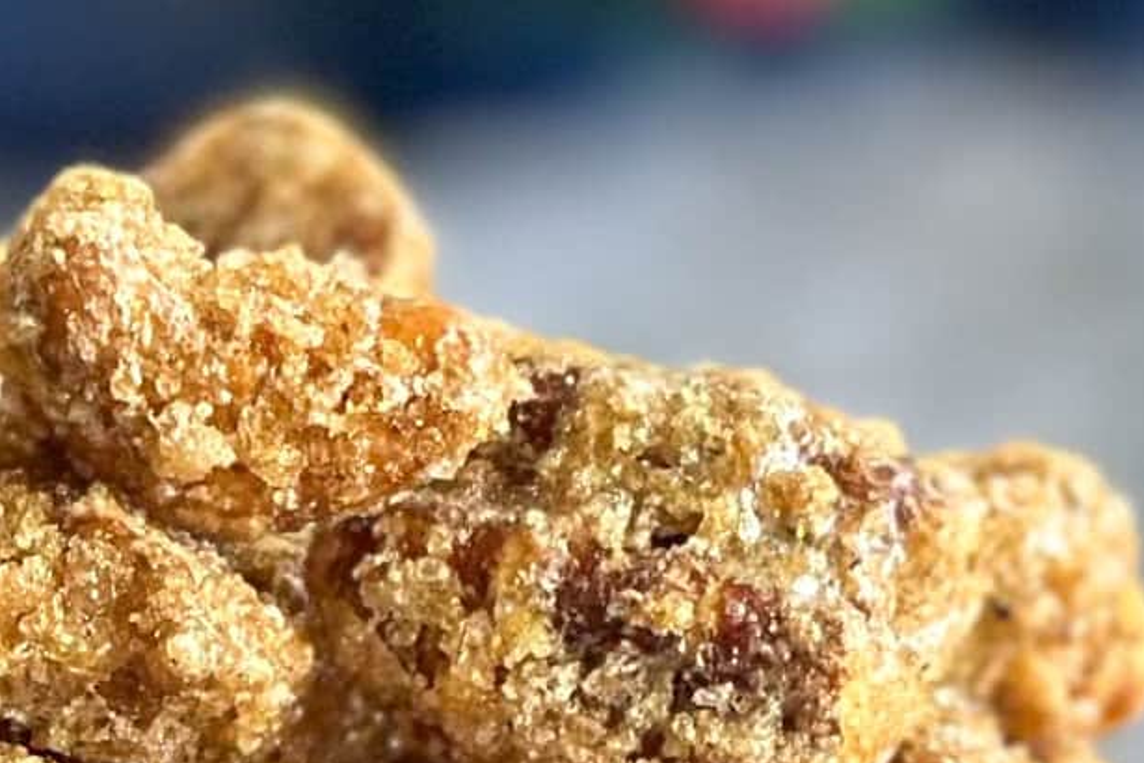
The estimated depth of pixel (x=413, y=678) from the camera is 204 mm.
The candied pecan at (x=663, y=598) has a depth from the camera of 201 mm.
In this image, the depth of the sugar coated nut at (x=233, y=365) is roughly 199 mm.
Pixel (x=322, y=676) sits 207 mm from the camera.
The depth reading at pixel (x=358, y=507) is 202 mm.
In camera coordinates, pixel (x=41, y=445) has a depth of 205 mm.
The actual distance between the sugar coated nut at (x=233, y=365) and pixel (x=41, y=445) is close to 10 mm.
